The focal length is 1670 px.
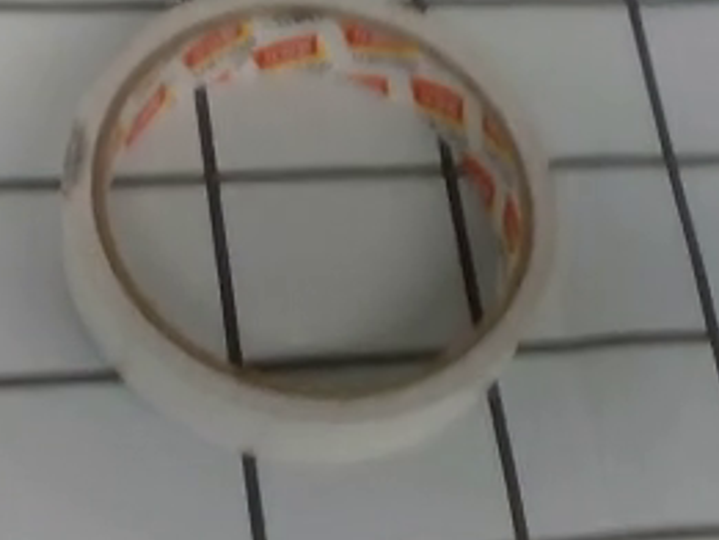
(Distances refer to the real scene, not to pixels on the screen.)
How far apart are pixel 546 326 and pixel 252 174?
2.73 inches

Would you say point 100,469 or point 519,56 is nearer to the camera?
point 100,469

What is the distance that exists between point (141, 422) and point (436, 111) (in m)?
0.10

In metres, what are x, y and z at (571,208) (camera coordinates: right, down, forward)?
(0.046, -0.014, 0.364)

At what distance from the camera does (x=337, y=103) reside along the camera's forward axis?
0.37m

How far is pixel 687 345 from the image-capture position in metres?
0.35

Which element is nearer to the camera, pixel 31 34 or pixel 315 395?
pixel 315 395

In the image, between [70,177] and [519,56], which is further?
[519,56]

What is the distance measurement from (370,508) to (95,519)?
0.171ft

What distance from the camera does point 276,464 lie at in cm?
32.2

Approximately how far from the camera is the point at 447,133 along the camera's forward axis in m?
0.36

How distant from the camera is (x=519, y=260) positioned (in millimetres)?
338

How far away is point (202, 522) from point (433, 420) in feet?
0.16

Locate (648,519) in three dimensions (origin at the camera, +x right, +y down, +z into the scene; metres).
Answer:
(0.058, 0.050, 0.331)

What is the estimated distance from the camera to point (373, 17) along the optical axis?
35.4 cm

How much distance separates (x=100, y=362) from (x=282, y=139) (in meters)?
0.07

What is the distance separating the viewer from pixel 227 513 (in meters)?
0.32

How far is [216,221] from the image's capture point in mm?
346

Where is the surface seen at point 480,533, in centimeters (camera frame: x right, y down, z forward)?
(2.4, 5.1, 32.3)

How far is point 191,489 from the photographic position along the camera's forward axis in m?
0.32

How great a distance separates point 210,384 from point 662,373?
99mm
